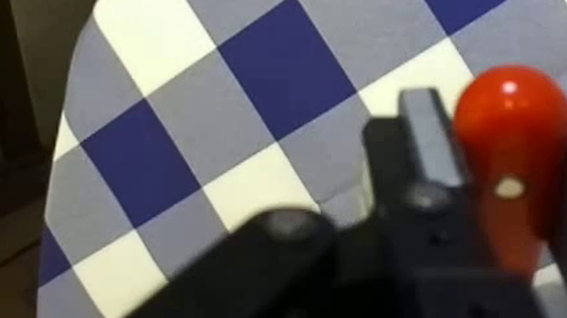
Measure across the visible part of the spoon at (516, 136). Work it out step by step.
True size ≈ 3.0 cm
Edges: (495, 66), (548, 238)
Size in pixels = √((548 - 495)² + (238 - 66)²) = 180 px
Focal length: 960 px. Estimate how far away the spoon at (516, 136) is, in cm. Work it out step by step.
Depth = focal length × true size / size in pixels = 960 × 3.0 / 180 = 16.0 cm
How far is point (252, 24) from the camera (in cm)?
37.0
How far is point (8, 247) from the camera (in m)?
1.184
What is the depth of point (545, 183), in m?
0.156
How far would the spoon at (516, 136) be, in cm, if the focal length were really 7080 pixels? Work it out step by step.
Depth = focal length × true size / size in pixels = 7080 × 3.0 / 180 = 118.0 cm
